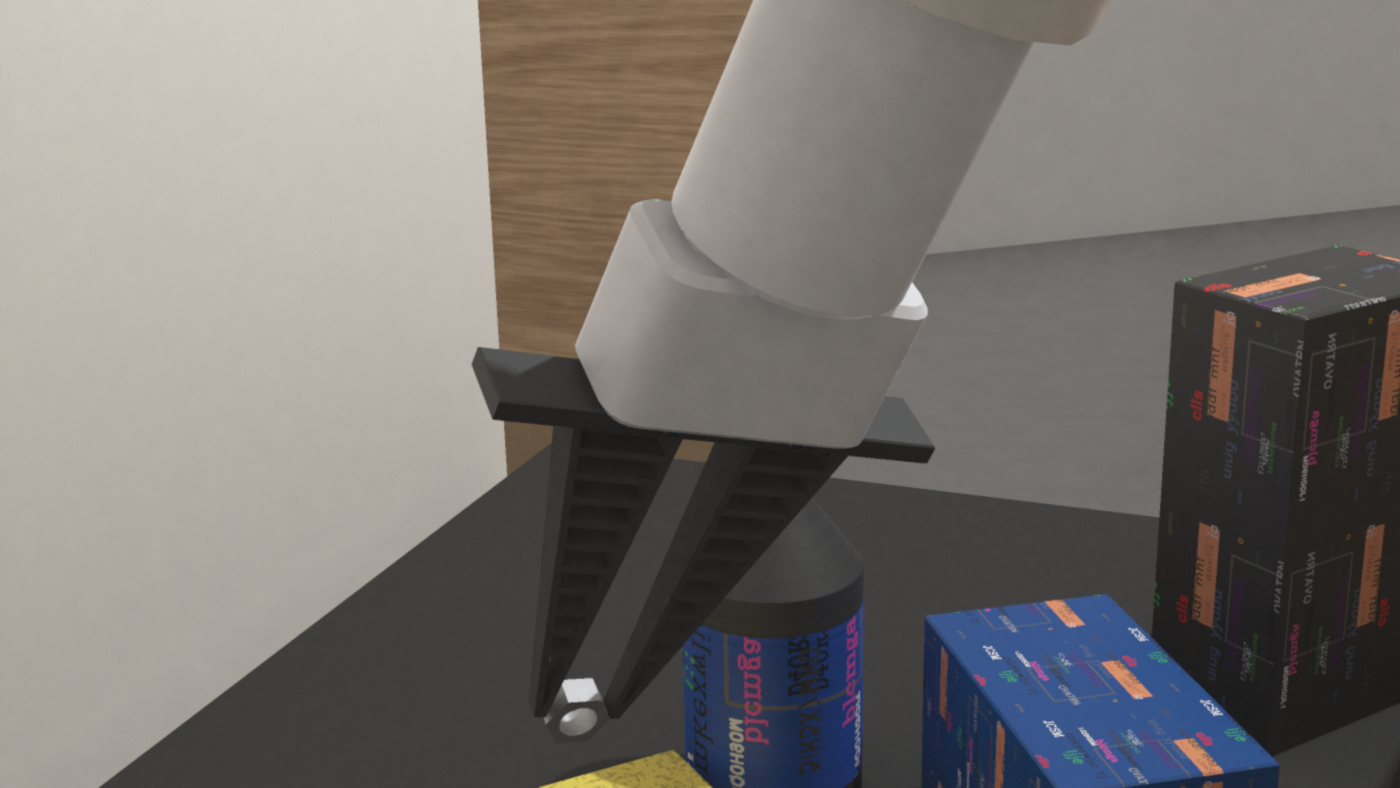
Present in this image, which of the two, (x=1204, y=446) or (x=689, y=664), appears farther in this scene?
(x=1204, y=446)

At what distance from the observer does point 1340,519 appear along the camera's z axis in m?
0.677

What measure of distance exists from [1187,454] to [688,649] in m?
0.210

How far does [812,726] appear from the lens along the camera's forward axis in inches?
25.01

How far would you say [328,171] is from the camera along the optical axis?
86.2cm

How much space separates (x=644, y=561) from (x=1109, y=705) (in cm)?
33.2

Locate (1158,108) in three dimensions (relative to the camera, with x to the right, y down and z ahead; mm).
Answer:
(973, -606, 3841)

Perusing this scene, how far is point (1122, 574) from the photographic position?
85.3cm

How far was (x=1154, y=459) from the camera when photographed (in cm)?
264.6

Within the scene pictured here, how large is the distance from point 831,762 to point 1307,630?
19.2 cm

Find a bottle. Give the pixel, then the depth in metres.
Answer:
(782, 668), 0.625 metres

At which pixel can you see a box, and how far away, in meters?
(1284, 492), 0.659 meters

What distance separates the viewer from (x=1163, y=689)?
0.598m

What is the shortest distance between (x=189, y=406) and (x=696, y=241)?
443mm

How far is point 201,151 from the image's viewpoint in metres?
0.770

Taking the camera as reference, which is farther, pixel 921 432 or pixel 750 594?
pixel 750 594

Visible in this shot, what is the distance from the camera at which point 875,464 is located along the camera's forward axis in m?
2.652

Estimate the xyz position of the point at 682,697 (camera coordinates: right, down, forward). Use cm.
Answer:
(-0.7, 12.6, 75.0)
